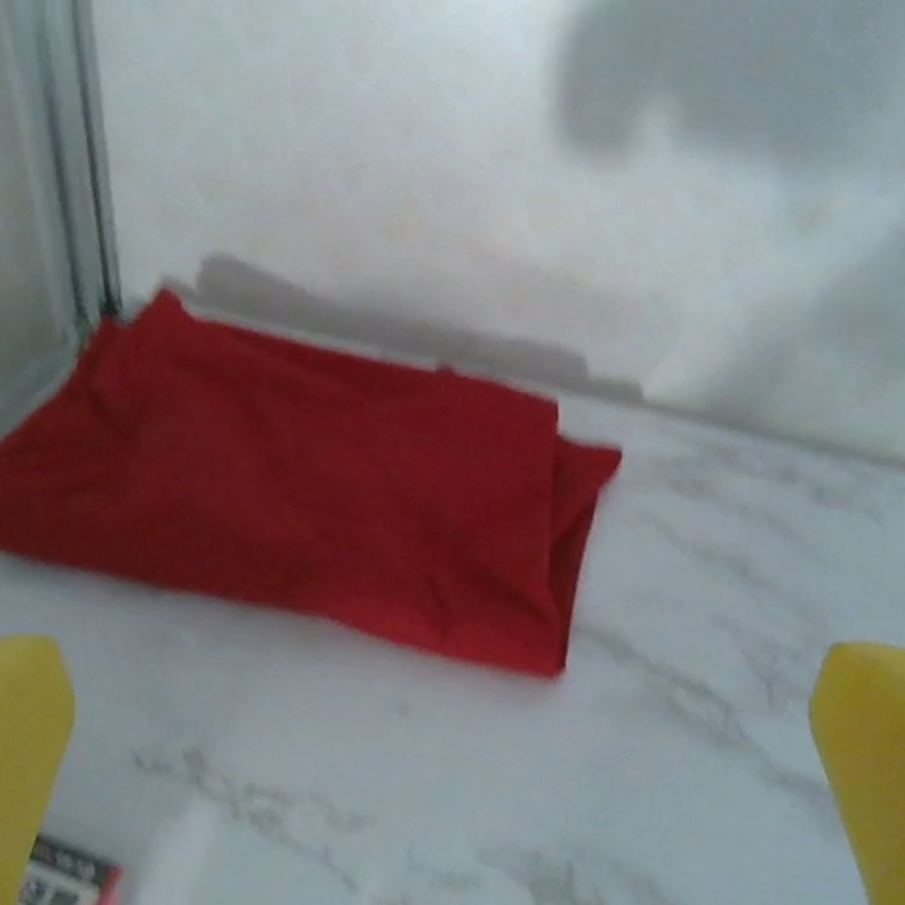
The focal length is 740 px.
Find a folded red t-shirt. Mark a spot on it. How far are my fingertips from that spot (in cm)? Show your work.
Where the fingertips would meet: pixel (440, 679), depth: about 9.5 cm
Folded red t-shirt: pixel (304, 481), depth: about 38.4 cm
Ahead = object depth - fingertip depth = 38.4 - 9.5 = 28.9 cm
Right of the fingertips: about -6.8 cm
Down from the fingertips: about -1.3 cm
Total distance = sqrt(ahead^2 + right^2 + down^2) = sqrt(28.9^2 + (-6.8)^2 + (-1.3)^2) = 29.7 cm
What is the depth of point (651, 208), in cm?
45.7
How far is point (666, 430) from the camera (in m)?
0.52
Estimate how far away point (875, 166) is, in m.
0.42
